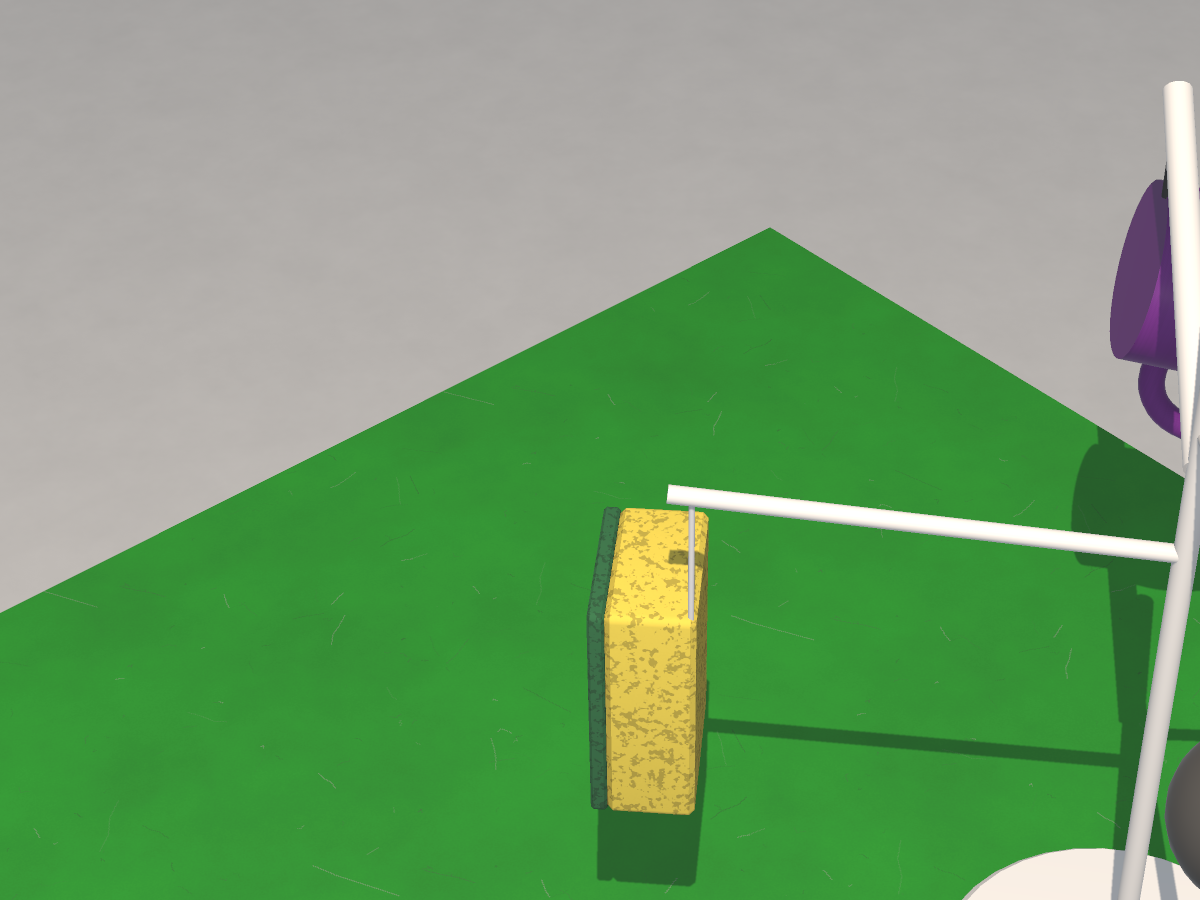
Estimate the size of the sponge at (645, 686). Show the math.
Physical size ≈ 11.0 cm
Opposite edges: (644, 811), (648, 509)
Apparent size = √((648 − 644)² + (811 − 509)²) = 302 px
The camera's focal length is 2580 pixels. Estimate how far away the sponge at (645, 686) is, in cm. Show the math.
Depth = focal length × physical size / apparent size = 2580 × 11.0 / 302 = 94.0 cm
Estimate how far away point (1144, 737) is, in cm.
89.3
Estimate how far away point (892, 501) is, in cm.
121.5
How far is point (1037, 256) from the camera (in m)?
2.686
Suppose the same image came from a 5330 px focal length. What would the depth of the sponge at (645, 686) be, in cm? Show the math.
Depth = focal length × physical size / apparent size = 5330 × 11.0 / 302 = 194.1 cm
